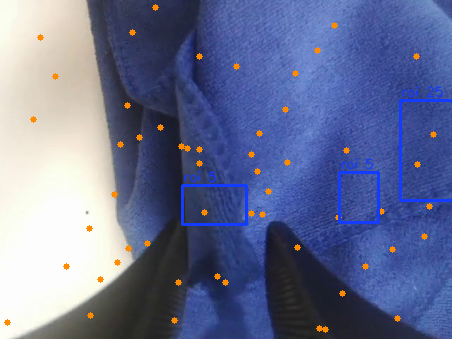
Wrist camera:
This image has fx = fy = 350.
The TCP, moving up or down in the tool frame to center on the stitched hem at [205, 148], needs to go 4 cm up.
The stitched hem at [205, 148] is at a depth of 10 cm.
